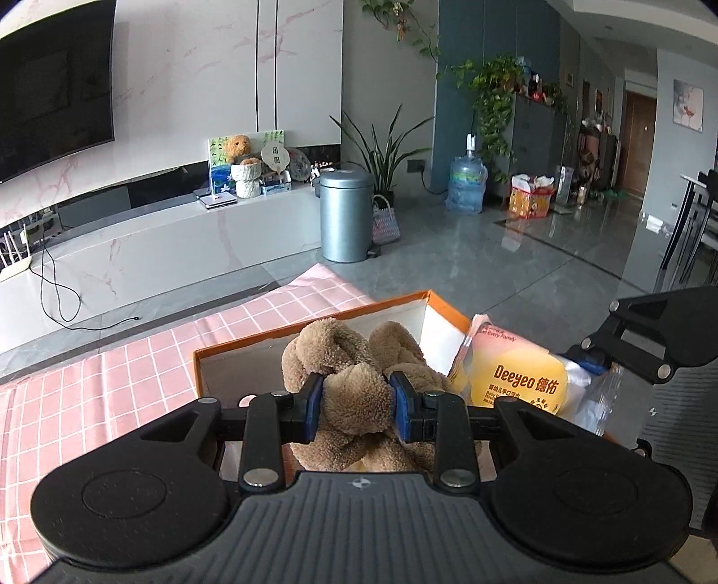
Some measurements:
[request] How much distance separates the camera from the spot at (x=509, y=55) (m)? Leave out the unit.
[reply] 2.01
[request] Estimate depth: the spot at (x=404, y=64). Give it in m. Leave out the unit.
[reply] 1.66
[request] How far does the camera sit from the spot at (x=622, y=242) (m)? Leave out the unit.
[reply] 2.01
